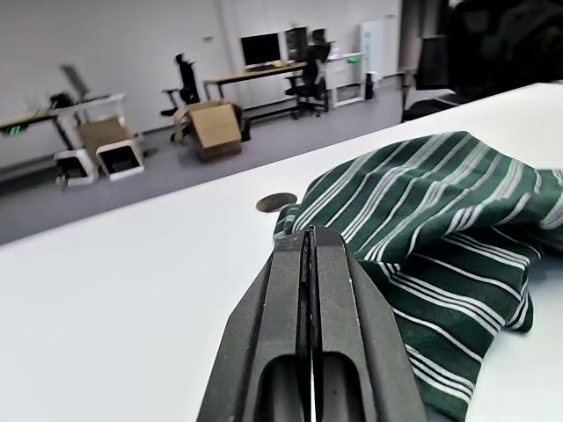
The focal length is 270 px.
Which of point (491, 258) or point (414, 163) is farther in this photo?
point (414, 163)

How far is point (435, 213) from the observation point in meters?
0.182

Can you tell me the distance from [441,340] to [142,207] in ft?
1.350

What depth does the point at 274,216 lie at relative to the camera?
0.322 m

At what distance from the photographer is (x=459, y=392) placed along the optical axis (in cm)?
13.7

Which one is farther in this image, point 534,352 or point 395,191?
point 395,191

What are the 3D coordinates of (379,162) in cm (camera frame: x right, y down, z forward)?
(8.7, -6.1, 25.5)

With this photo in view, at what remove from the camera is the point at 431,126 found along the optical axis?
50.4cm

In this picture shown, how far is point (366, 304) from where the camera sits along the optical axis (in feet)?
0.202

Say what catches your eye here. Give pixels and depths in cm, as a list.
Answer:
- T-shirt (431,221): 17.2 cm

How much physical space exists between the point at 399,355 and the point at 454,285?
0.471ft

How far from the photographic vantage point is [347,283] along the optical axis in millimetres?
66

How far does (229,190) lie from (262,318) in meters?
0.363

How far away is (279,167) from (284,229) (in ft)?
0.674

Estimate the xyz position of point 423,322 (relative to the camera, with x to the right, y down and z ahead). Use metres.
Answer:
(0.080, 0.058, 0.159)

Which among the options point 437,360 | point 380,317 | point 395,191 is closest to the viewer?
point 380,317

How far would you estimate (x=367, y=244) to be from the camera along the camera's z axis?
0.636 feet

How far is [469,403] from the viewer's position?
13.5cm
